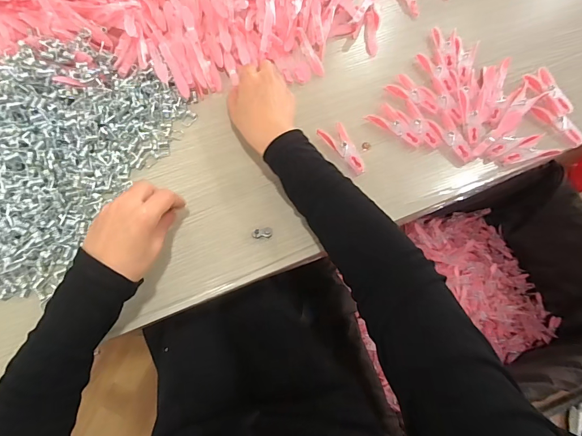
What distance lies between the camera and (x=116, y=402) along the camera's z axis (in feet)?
3.105

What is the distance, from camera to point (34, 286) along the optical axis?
0.354 metres

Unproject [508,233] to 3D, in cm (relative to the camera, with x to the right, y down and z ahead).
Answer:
(63.2, 4.8, 107.8)

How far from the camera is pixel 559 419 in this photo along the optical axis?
104.4 centimetres

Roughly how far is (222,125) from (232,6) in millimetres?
180

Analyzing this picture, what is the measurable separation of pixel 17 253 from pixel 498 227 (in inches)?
46.45

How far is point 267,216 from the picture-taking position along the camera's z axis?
16.77 inches

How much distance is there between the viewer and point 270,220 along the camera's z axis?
42.3cm

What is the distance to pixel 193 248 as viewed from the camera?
399 millimetres

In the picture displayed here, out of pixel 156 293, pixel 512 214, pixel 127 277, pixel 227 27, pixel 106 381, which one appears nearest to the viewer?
pixel 127 277

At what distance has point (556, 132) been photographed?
508 mm

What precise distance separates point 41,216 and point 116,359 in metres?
0.790

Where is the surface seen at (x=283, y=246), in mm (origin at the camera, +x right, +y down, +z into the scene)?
(-12, 35, 413)

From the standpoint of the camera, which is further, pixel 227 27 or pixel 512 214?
pixel 512 214

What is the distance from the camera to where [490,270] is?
996 mm

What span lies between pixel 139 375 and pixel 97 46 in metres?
0.926

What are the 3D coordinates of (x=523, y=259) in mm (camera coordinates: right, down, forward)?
(666, 125, 1059)

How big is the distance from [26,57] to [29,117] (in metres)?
0.077

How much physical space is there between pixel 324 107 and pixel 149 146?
24.2cm

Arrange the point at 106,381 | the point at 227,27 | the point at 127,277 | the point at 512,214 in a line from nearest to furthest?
the point at 127,277, the point at 227,27, the point at 106,381, the point at 512,214

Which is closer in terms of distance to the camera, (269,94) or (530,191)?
(269,94)

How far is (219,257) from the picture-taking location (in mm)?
402

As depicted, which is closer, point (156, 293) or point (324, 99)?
point (156, 293)
